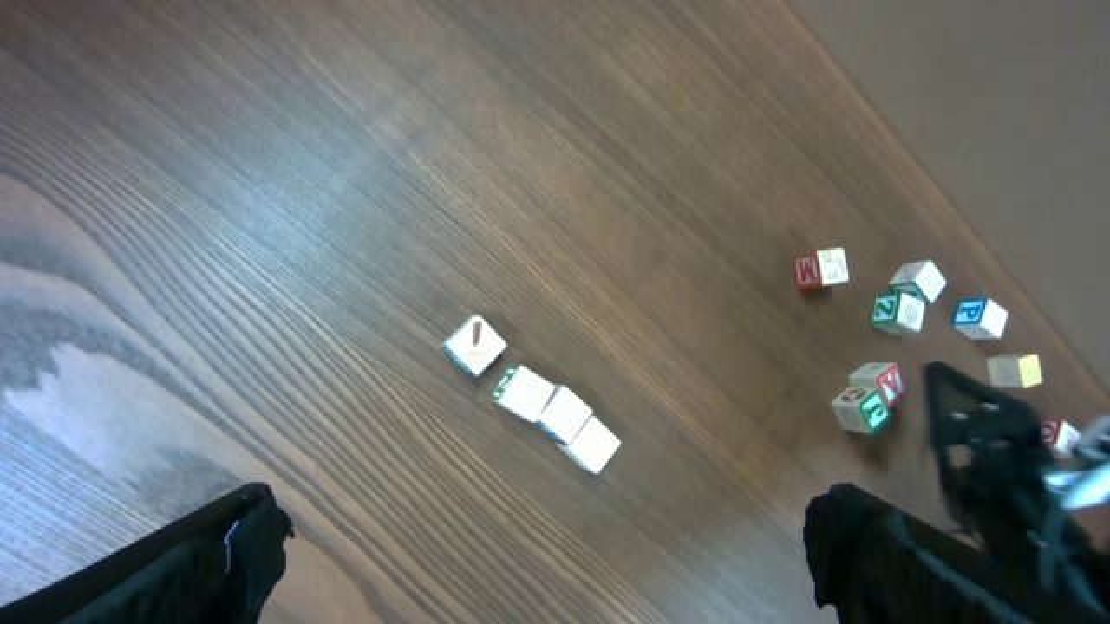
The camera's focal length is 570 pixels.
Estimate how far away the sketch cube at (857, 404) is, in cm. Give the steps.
Physical span ≈ 4.2 cm
Opposite edges: (848, 388), (873, 432)
Span in pixels = √((873 - 848)² + (432 - 388)²) = 51 px
Distance from the camera = focal length × physical span / span in pixels = 570 × 4.2 / 51 = 46.9 cm
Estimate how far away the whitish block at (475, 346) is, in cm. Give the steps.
Physical span ≈ 3.3 cm
Opposite edges: (457, 329), (492, 363)
Span in pixels = √((492 - 457)² + (363 - 329)²) = 49 px
Distance from the camera = focal length × physical span / span in pixels = 570 × 3.3 / 49 = 38.4 cm
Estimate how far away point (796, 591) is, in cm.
48.2
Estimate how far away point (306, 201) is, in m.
0.383
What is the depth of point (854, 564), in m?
0.086
